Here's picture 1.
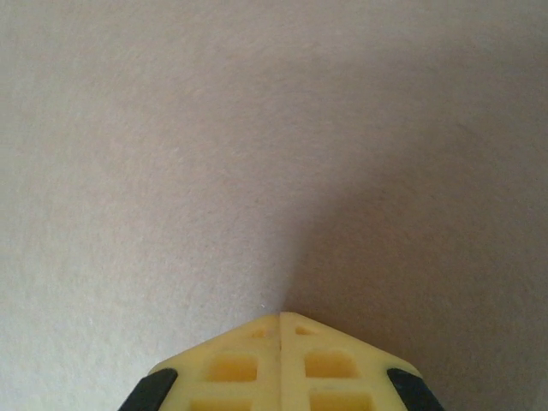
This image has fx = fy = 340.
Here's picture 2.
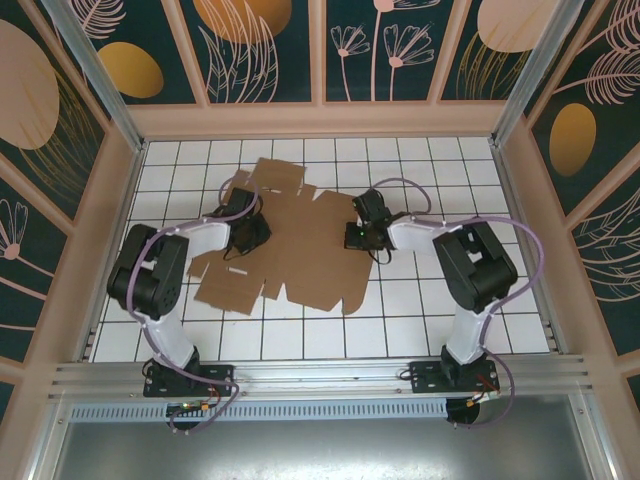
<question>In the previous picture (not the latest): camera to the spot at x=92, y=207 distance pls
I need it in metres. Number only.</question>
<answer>0.118</answer>
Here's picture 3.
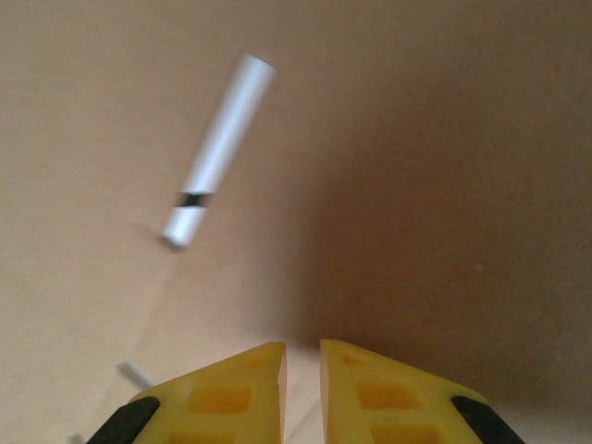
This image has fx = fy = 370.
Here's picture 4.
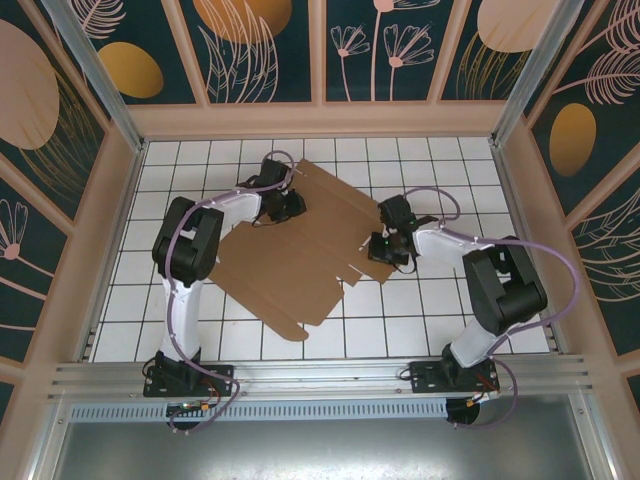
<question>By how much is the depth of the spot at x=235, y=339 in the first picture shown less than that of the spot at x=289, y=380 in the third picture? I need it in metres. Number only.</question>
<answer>0.031</answer>
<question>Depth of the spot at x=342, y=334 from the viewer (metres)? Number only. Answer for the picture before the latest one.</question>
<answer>0.098</answer>
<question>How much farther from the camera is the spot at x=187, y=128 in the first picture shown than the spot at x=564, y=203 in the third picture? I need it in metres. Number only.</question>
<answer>0.029</answer>
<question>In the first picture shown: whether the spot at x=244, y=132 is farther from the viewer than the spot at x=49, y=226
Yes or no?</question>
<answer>no</answer>
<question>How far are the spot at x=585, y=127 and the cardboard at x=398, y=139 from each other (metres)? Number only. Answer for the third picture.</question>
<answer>0.035</answer>
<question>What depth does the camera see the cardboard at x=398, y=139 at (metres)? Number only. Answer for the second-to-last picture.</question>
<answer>0.082</answer>
